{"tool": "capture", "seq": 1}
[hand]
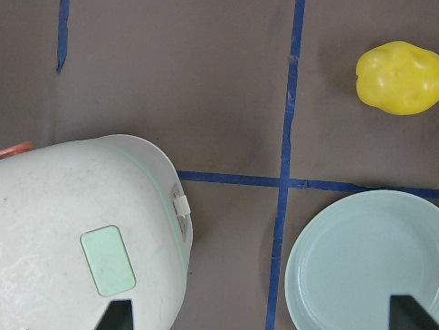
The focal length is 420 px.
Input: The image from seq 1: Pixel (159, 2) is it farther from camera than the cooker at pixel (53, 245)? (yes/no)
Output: yes
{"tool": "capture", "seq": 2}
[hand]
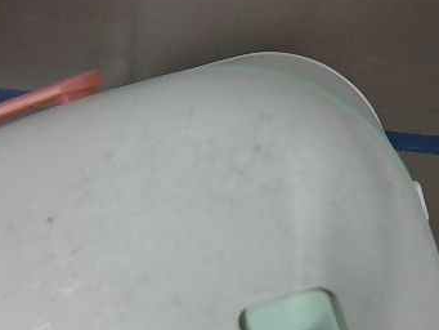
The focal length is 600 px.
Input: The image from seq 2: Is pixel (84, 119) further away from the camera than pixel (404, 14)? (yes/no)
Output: no
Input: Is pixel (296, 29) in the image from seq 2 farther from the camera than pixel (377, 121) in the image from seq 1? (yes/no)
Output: no
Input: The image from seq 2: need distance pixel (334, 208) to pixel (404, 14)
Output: 18.1 cm
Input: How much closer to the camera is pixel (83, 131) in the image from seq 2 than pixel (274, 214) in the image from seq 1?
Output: 29.8 cm
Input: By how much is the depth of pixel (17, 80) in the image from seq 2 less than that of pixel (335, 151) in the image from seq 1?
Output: 10.0 cm
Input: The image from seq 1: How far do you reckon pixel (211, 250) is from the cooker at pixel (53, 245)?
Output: 21.8 cm
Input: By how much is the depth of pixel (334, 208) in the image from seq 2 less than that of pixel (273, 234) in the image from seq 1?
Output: 31.3 cm
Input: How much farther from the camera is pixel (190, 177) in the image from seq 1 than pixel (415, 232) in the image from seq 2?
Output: 29.7 cm
